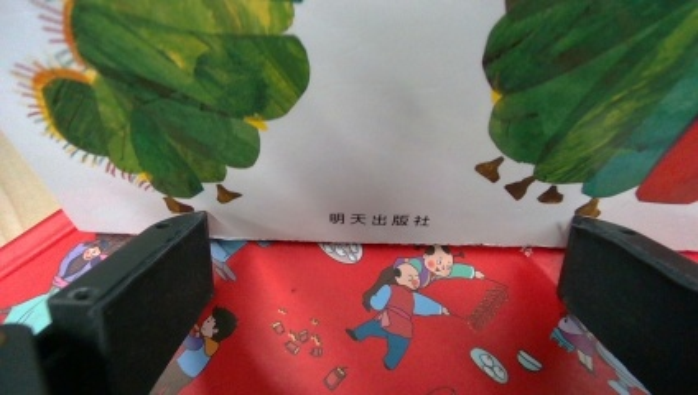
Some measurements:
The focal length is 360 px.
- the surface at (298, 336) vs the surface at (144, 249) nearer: surface at (144, 249)
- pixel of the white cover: (379, 219)
